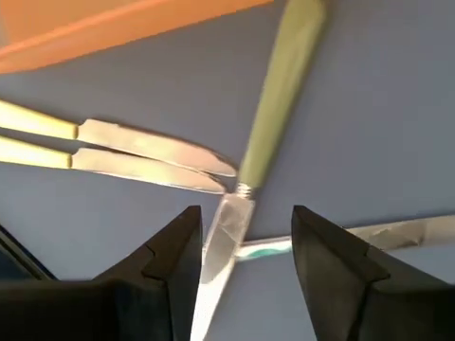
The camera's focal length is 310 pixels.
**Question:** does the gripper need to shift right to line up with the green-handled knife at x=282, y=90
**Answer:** Yes

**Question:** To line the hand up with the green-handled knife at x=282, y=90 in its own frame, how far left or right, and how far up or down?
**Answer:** Right: 2.3 centimetres, then up: 3.8 centimetres

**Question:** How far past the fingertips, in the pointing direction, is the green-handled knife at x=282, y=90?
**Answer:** 6.8 centimetres

